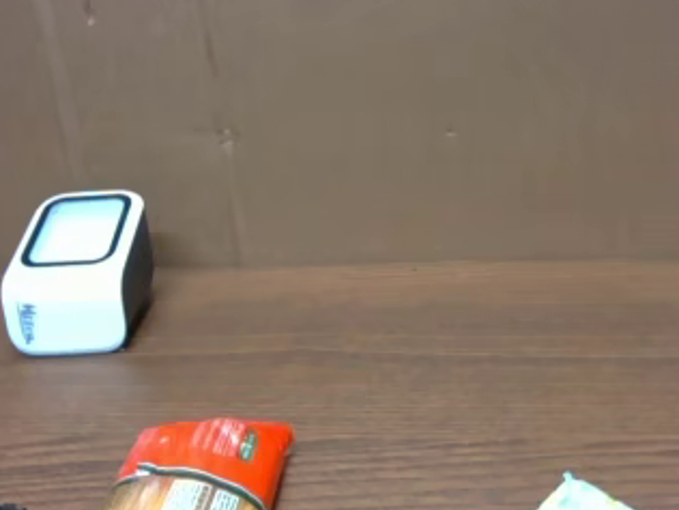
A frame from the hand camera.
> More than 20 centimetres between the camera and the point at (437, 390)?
yes
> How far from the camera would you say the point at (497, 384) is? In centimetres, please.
44.4 centimetres
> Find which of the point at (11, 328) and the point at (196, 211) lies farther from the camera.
the point at (196, 211)
